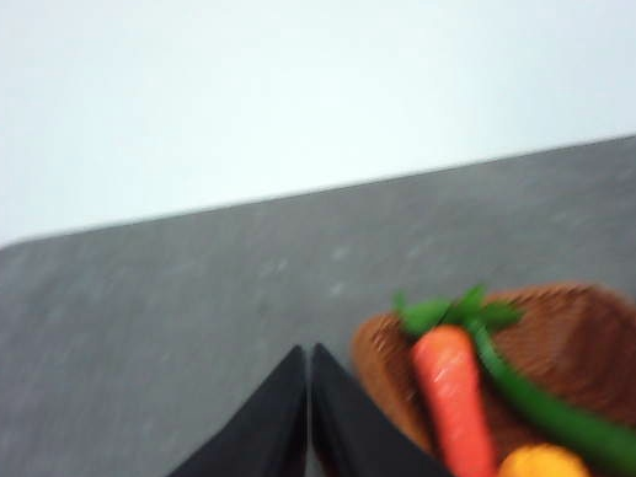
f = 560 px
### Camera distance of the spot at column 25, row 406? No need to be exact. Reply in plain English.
The distance from the camera to the spot at column 25, row 406 comes out to 0.47 metres.

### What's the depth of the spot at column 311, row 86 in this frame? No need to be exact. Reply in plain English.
The distance between the lens and the spot at column 311, row 86 is 0.75 metres.

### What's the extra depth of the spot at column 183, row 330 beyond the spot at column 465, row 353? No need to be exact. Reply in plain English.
The spot at column 183, row 330 sits deeper in the scene than the spot at column 465, row 353, by 0.17 metres.

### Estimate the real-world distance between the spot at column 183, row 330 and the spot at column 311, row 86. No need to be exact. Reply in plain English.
The distance of the spot at column 183, row 330 from the spot at column 311, row 86 is about 0.38 metres.

